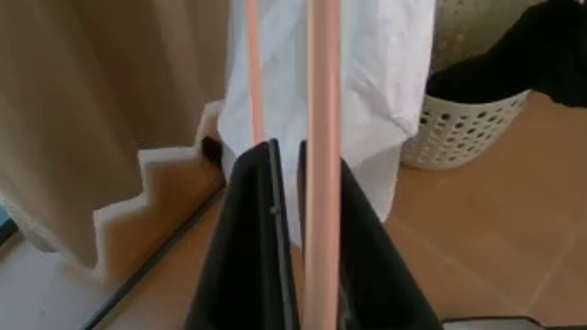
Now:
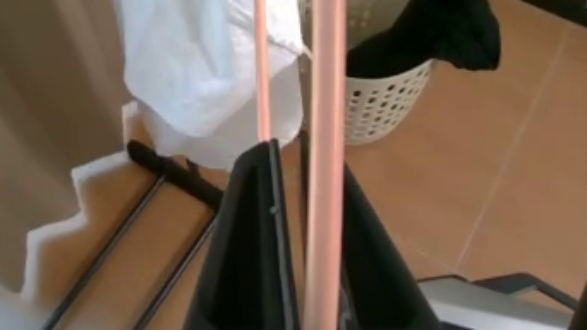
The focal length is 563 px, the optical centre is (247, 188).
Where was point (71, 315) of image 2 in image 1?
[130, 299]
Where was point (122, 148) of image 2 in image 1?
[195, 143]
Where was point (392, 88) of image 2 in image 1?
[482, 115]
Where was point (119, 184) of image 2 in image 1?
[189, 178]
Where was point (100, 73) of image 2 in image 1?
[190, 67]
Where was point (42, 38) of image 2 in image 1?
[142, 27]
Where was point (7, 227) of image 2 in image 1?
[82, 206]
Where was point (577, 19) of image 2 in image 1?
out of view
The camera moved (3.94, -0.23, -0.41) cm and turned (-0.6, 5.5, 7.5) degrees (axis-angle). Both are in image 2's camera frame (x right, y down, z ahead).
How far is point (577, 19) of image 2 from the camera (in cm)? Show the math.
In image 1: out of view, so can't triangulate
Depth ≈ 150.4 cm
